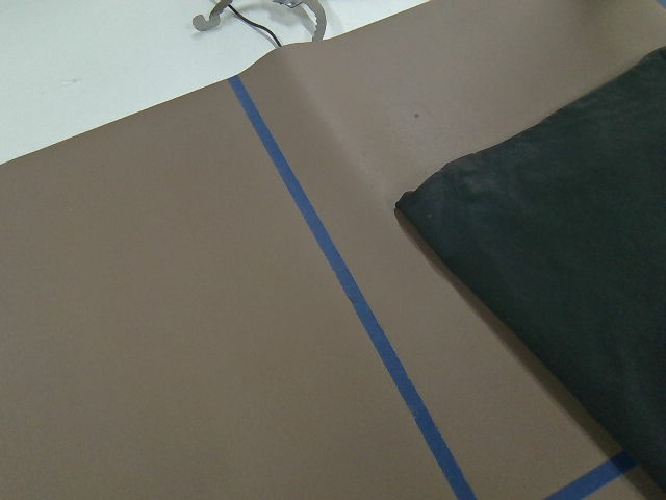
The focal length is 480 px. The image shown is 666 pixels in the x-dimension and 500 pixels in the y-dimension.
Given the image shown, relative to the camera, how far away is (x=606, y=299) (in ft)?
1.063

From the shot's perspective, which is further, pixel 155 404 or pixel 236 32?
pixel 236 32

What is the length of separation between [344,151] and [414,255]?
0.348 ft

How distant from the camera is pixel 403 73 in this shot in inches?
16.82

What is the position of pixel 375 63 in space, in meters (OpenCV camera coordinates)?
(0.037, -0.170, 0.433)

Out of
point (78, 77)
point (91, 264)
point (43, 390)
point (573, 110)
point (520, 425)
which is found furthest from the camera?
point (78, 77)

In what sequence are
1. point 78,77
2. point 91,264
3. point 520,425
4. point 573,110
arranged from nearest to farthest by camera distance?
point 520,425 < point 91,264 < point 573,110 < point 78,77

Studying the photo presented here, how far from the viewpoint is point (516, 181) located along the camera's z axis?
0.367 meters

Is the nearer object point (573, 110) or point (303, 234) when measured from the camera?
point (303, 234)

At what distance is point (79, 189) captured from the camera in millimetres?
385

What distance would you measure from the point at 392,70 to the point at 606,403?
0.309 metres

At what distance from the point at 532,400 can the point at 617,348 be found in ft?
0.217

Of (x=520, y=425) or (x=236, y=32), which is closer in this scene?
(x=520, y=425)

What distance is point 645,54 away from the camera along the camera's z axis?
427mm

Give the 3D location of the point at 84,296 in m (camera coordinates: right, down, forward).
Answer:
(-0.177, 0.031, 0.345)

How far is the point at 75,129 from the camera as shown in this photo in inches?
21.54

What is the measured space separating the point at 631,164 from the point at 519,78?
0.118m

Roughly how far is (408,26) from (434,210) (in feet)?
0.669

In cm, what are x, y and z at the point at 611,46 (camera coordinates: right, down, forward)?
(24.9, -18.5, 43.2)

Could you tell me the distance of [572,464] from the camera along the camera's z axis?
0.939 feet

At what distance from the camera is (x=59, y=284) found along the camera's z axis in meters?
0.350

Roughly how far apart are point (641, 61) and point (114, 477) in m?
0.515

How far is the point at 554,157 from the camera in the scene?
0.376 meters
